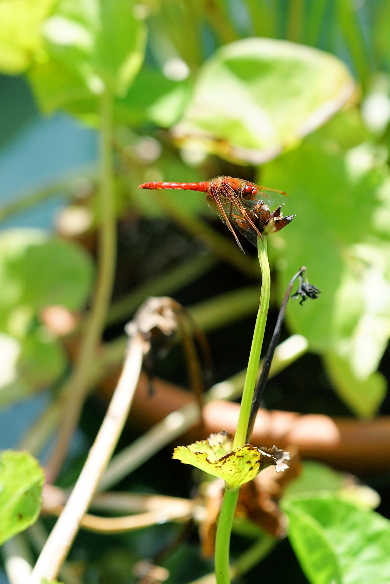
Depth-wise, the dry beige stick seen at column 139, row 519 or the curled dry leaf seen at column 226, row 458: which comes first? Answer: The curled dry leaf.
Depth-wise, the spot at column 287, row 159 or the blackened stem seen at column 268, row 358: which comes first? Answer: The blackened stem seen at column 268, row 358.
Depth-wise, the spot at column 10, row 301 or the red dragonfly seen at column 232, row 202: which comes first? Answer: The red dragonfly seen at column 232, row 202.
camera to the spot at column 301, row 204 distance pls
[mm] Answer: 396mm.
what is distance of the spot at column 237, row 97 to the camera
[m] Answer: 0.384m.
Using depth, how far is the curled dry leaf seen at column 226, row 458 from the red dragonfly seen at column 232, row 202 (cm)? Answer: 6.8cm.
